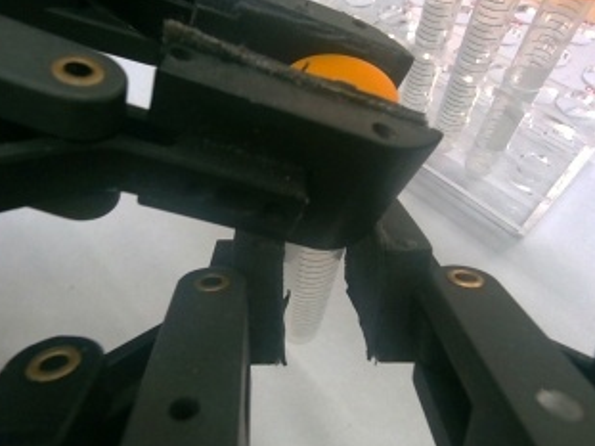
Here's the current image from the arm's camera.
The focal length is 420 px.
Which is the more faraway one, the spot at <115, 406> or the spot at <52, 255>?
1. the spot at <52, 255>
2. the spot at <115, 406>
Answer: 1.
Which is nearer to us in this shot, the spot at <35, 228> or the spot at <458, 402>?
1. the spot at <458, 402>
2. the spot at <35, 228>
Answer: 1.
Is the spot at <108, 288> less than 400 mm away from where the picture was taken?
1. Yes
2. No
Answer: 1.
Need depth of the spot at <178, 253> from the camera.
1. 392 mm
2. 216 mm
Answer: 2.
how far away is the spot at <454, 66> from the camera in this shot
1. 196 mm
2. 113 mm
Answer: 1.
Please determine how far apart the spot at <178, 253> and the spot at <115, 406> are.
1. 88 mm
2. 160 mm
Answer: 2.
